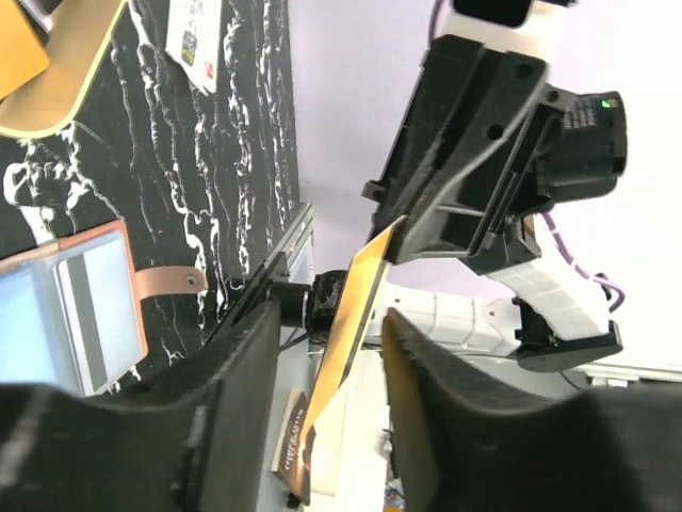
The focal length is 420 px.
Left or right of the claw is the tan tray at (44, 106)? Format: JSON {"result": "left"}
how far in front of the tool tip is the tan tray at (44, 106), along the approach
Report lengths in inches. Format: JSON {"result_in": 3.4}
